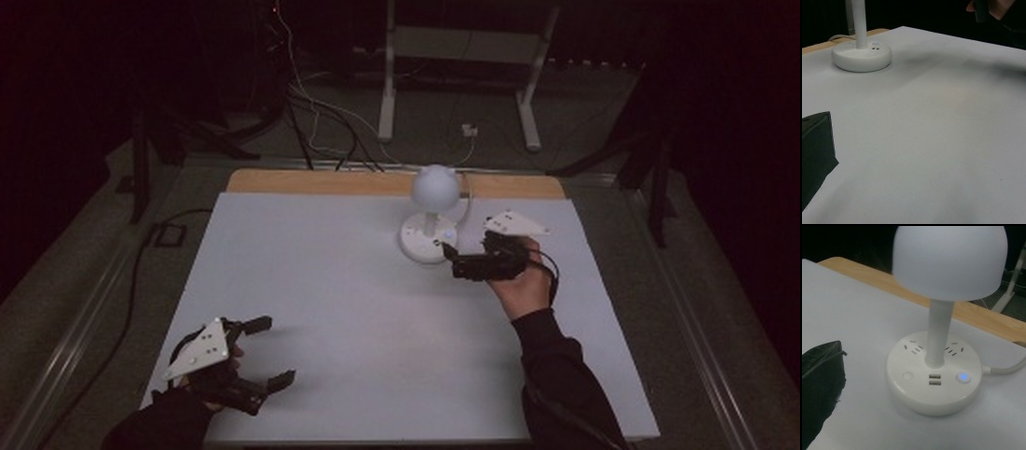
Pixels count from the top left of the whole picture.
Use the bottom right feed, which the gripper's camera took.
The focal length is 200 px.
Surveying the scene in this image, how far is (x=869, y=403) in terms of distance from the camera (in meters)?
0.235

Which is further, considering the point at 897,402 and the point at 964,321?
the point at 964,321

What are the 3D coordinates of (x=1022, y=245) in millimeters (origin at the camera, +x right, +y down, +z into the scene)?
(804, -680, 1465)

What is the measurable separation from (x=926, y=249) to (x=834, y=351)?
3.49 inches

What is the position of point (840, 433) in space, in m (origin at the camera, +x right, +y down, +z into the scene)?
(-0.075, 0.099, 0.210)

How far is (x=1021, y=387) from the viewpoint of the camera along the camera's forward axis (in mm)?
257

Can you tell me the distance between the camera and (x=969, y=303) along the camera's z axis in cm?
43.4

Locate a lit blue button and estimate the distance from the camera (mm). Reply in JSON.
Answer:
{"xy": [964, 376], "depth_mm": 228}

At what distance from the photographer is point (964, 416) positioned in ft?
0.741

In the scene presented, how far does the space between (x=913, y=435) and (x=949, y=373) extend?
0.076m

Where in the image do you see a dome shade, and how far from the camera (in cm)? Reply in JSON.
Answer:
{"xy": [949, 256], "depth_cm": 12.7}

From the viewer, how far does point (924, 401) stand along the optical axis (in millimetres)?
209

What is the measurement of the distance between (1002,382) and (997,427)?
64 mm

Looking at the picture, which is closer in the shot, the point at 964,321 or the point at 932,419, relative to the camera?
the point at 932,419

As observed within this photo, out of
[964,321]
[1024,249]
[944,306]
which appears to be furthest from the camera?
[1024,249]

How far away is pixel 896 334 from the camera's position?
1.065ft

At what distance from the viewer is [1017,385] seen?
259 millimetres

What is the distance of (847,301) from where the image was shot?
0.391 meters

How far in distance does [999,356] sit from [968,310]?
148 mm
